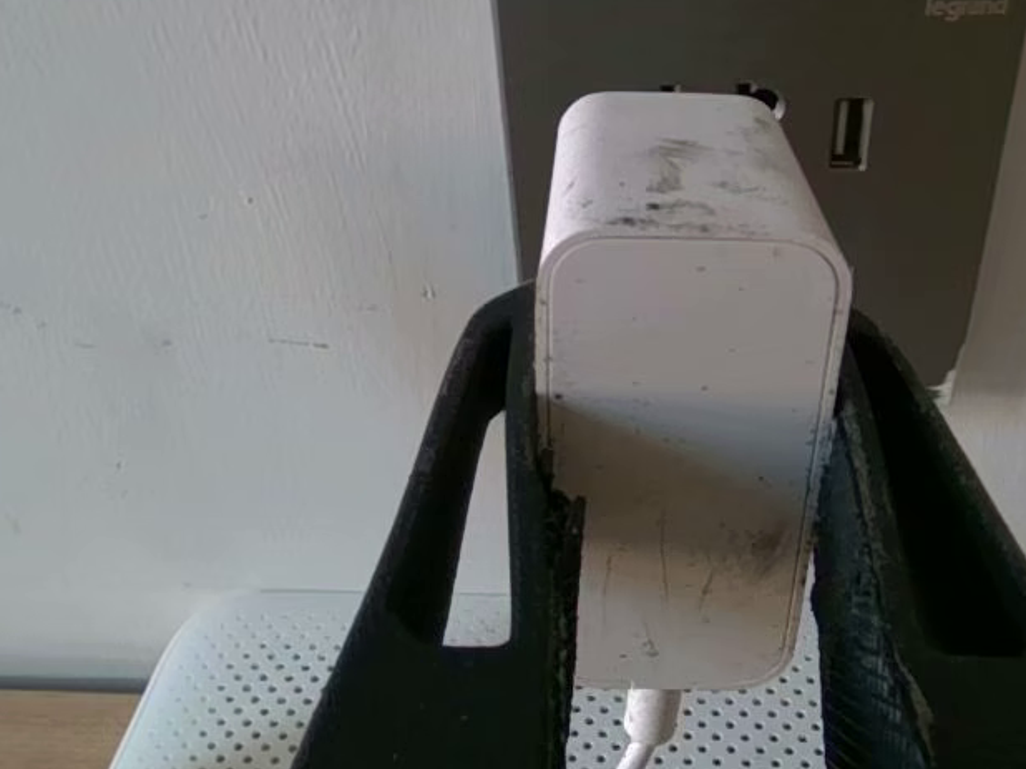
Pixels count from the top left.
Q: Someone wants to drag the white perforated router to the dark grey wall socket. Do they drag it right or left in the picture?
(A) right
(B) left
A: (A)
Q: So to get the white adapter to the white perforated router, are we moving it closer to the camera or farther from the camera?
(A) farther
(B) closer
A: (A)
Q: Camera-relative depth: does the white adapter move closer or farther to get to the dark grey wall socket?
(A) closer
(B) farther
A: (B)
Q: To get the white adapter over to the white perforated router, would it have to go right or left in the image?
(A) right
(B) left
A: (B)
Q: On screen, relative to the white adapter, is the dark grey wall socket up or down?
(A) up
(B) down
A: (A)
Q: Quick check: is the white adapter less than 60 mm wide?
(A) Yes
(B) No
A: (A)
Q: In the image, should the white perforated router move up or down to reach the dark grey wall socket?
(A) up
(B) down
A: (A)
